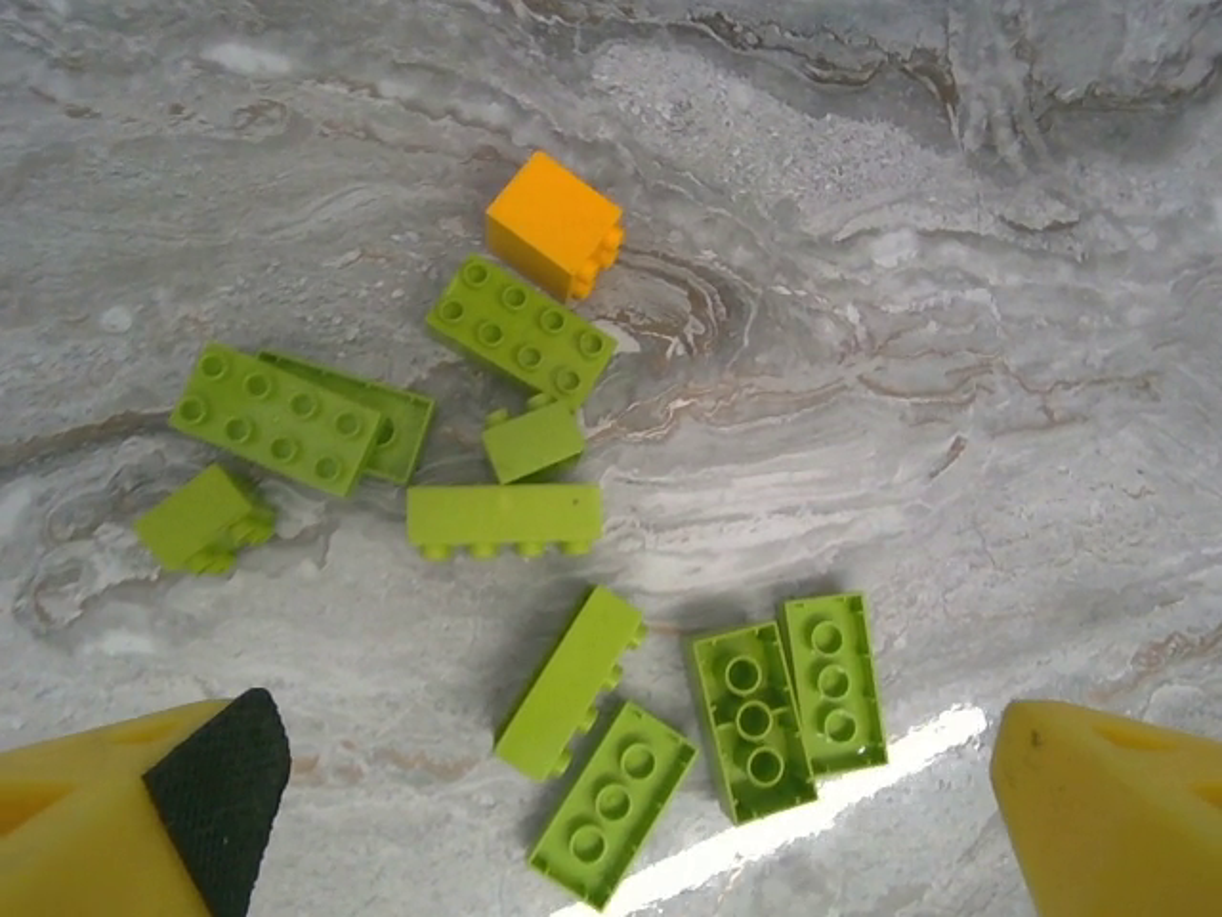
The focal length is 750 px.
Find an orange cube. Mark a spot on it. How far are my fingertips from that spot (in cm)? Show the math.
Where the fingertips would meet: pixel (630, 741), depth ≈ 9.3 cm
Orange cube: pixel (554, 228), depth ≈ 26.6 cm
Forward = object depth - fingertip depth = 26.6 - 9.3 = 17.3 cm
Right of the fingertips ≈ -2.5 cm
Down from the fingertips ≈ -11.7 cm
Total distance = √(forward² + right² + down²) = √(17.3² + (-2.5)² + (-11.7)²) = 21.0 cm
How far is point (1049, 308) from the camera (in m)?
0.33
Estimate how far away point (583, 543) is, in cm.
25.4
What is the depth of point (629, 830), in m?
0.26
